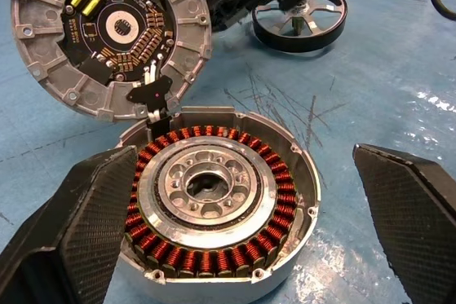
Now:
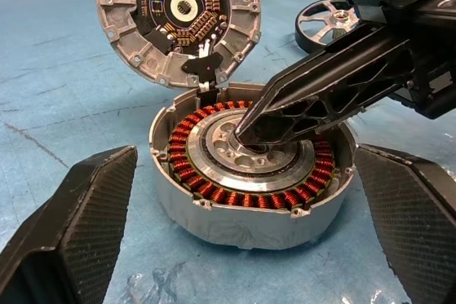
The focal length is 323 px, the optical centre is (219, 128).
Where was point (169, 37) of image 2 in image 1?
[108, 63]
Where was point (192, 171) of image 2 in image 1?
[145, 228]
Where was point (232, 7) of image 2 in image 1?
[177, 21]
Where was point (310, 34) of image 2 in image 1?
[268, 25]
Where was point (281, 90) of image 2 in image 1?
moved
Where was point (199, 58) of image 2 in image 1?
[145, 84]
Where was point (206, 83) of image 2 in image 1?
[156, 112]
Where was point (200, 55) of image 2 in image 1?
[146, 81]
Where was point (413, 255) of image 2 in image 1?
on the gripper
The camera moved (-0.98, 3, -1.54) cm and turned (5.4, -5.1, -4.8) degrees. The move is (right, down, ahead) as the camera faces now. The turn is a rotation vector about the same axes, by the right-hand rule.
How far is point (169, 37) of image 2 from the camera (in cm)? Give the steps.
Same point in image 1: (108, 63)
Lens distortion: small
Corrected for the turn = (108, 63) rotated by (-5.4, 5.1, 4.8) degrees = (145, 88)
Parallax in y = 88 - 37 = 51 px
Pixels from centre = 88 - 128 = -40 px
Depth = (focal length * move down - pixels from centre * move ahead) / parallax = (323 * 3 - (-40) * (-1.54)) / 51 = (969 - 61.6) / 51 = 907.4 / 51 = 17.8 cm
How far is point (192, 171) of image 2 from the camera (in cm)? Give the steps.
Same point in image 1: (145, 228)
Lens distortion: small
Corrected for the turn = (145, 228) rotated by (-5.4, 5.1, 4.8) degrees = (163, 255)
Parallax in y = 255 - 171 = 84 px
Pixels from centre = 255 - 128 = 127 px
Depth = (focal length * move down - pixels from centre * move ahead) / parallax = (323 * 3 - 127 * (-1.54)) / 84 = (969 - (-195.58)) / 84 = 1164.58 / 84 = 13.9 cm
